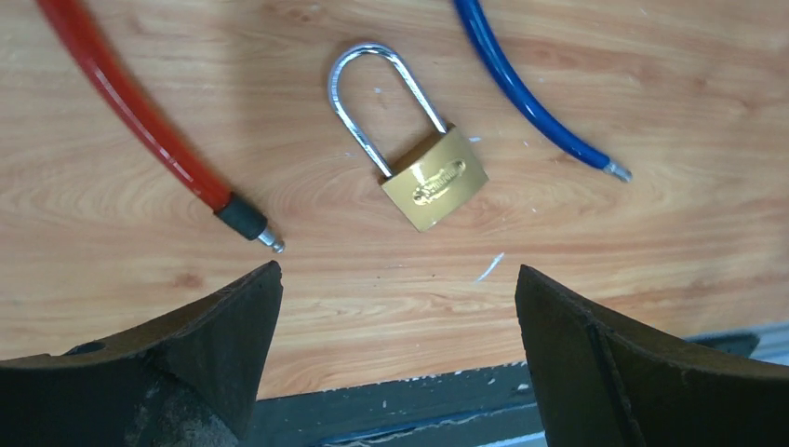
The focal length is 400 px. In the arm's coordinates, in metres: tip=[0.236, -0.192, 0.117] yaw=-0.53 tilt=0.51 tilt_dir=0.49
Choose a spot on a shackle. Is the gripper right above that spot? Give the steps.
Shackle: at (366, 48)
Where the gripper would land: (347, 177)
Offset right in the picture ≈ 0.011 m
Offset up in the picture ≈ 0.072 m
Picture right, in the arm's axes = (cos(yaw), sin(yaw)) = (cos(-0.53), sin(-0.53)) = (0.863, -0.506)
Picture up, in the arm's axes = (-sin(yaw), cos(yaw)) = (0.506, 0.863)
Move = offset right × picture right + offset up × picture up = 0.011 × (0.863, -0.506) + 0.072 × (0.506, 0.863) = (0.046, 0.057) m
New position = tip + move = (0.236, -0.192) + (0.046, 0.057) = (0.282, -0.135) m
Distance to move = √(0.046² + 0.057²) = 0.073 m
Lined up (within 0.02 m)? 0.073 ≥ 0.02, so no
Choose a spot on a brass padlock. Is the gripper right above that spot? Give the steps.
Brass padlock: at (431, 188)
Where the gripper would land: (347, 177)
Offset right in the picture ≈ 0.052 m
Offset up in the picture ≈ -0.009 m
Picture right, in the arm's axes = (cos(yaw), sin(yaw)) = (cos(-0.53), sin(-0.53)) = (0.863, -0.506)
Picture up, in the arm's axes = (-sin(yaw), cos(yaw)) = (0.506, 0.863)
Move = offset right × picture right + offset up × picture up = 0.052 × (0.863, -0.506) + (-0.009) × (0.506, 0.863) = (0.040, -0.034) m
New position = tip + move = (0.236, -0.192) + (0.040, -0.034) = (0.276, -0.226) m
Distance to move = √(0.040² + (-0.034)²) = 0.052 m
Lined up (within 0.02 m)? 0.052 ≥ 0.02, so no
